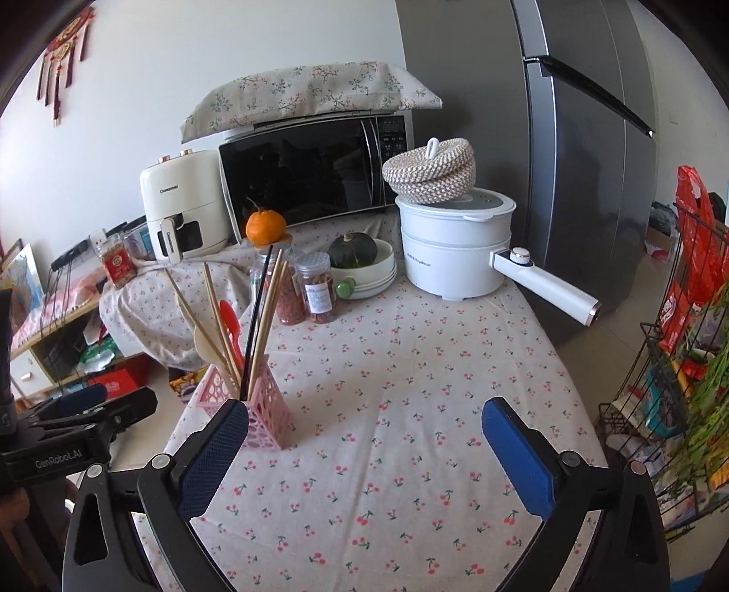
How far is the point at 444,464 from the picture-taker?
0.274 m

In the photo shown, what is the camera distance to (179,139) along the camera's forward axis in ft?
2.052

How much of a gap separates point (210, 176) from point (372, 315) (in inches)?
21.72

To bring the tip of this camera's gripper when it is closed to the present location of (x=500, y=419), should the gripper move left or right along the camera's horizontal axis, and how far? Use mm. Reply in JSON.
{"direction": "right", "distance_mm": 47}

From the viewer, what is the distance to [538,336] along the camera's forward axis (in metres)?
0.412

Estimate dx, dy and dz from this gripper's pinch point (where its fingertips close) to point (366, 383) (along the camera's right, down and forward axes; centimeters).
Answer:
(-0.2, 5.2, 25.9)

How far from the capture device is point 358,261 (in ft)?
1.728

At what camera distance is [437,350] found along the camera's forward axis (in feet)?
1.386

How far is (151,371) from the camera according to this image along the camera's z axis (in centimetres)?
89.3

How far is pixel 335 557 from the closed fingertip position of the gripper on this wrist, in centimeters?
20.7

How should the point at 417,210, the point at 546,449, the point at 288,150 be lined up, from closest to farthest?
the point at 546,449 < the point at 417,210 < the point at 288,150

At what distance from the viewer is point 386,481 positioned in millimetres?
267

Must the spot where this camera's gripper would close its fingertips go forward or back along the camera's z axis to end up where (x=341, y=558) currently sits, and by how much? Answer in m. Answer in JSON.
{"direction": "forward", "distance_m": 0.068}

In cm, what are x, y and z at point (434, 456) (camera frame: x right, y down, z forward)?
(7.7, 15.4, 28.3)

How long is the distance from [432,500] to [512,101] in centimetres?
72.6

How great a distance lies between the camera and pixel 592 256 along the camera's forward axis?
1.919 feet

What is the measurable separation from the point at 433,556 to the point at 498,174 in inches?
28.72

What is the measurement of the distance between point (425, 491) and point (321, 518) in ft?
0.368

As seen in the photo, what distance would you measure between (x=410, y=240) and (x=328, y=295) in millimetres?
180

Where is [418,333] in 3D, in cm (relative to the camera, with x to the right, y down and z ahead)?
(8.7, 2.1, 46.1)

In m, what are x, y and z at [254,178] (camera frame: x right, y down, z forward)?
(-0.250, -0.316, 0.534)

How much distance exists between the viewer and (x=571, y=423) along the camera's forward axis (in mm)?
271

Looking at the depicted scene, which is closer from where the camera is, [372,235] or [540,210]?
[540,210]

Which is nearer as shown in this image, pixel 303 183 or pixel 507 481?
pixel 507 481

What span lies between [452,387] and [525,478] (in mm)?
309

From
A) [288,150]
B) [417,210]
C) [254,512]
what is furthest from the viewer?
[288,150]

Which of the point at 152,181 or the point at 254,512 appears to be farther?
the point at 152,181
